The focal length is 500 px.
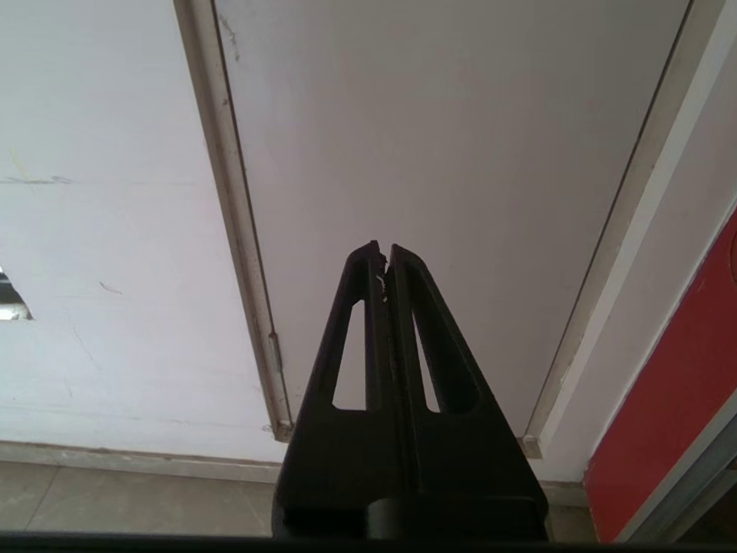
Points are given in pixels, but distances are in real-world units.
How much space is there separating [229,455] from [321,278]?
22.75 inches

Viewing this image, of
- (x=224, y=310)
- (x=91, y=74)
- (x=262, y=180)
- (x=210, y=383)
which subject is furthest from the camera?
(x=210, y=383)

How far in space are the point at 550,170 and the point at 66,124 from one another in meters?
0.62

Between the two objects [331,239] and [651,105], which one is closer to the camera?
[651,105]

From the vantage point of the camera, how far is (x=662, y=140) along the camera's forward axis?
626 mm

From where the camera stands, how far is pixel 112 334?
2.844 ft

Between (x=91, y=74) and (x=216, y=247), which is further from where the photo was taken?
(x=216, y=247)

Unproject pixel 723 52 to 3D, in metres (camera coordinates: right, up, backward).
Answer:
(0.361, 0.229, -0.537)

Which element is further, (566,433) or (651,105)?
(566,433)

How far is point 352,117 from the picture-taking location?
628mm

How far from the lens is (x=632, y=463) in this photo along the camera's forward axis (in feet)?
2.78

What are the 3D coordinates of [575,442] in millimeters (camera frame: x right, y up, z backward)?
(400, -323, -995)

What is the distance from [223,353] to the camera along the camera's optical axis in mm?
889

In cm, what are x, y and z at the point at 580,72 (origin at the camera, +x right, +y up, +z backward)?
(23.7, 23.0, -58.3)

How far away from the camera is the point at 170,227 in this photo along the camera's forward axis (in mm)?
709

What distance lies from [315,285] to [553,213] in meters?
0.37

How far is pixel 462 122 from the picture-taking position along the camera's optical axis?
24.60 inches

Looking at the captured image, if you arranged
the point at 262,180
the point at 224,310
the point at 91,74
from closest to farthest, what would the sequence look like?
the point at 91,74, the point at 262,180, the point at 224,310

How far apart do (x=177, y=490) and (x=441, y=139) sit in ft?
3.31

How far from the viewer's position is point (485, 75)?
0.59 metres

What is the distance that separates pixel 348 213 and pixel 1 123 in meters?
0.46

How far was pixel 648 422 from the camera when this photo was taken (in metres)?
0.81

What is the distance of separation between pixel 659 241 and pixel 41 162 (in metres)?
0.83
